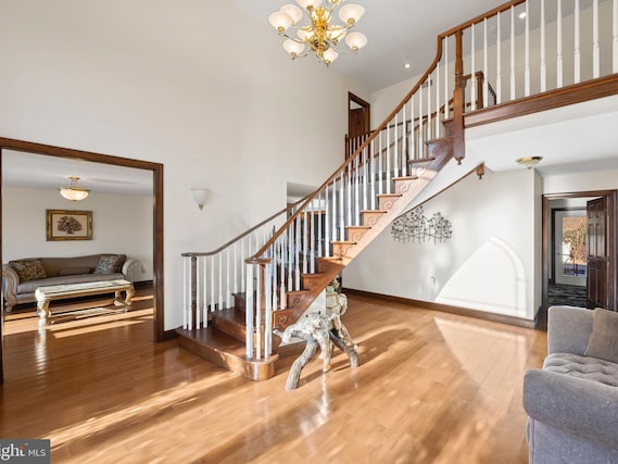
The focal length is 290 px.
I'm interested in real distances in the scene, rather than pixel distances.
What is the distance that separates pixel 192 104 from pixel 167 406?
362 centimetres

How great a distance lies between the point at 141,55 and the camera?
3.69 m

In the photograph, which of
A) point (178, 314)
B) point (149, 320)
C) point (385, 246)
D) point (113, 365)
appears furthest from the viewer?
point (385, 246)

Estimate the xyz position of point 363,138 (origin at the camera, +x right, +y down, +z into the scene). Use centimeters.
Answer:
(118, -201, 621)

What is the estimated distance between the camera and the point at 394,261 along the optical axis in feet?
19.6

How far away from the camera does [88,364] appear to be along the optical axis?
320cm

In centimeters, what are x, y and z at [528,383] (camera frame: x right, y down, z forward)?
(101, 69, 129)

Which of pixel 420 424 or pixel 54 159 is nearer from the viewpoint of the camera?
pixel 420 424

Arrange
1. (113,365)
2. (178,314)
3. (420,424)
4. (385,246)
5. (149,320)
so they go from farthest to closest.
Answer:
(385,246)
(149,320)
(178,314)
(113,365)
(420,424)

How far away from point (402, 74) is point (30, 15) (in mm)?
5984

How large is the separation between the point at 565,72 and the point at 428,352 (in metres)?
4.79

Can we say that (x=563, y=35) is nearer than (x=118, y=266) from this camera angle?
Yes

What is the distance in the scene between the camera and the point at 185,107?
4.04 metres

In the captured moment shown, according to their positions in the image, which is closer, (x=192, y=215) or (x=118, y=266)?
(x=192, y=215)

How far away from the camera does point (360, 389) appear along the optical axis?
2.60 metres

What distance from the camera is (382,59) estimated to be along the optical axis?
5804 millimetres

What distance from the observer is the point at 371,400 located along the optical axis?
7.95 ft

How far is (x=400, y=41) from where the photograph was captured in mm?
5256

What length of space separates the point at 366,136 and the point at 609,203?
429 cm

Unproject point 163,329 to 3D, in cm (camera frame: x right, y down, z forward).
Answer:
(-184, 124, 380)

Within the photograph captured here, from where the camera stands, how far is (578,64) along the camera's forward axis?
2.35 meters

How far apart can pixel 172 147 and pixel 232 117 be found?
109cm

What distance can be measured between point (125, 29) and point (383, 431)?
4924 millimetres
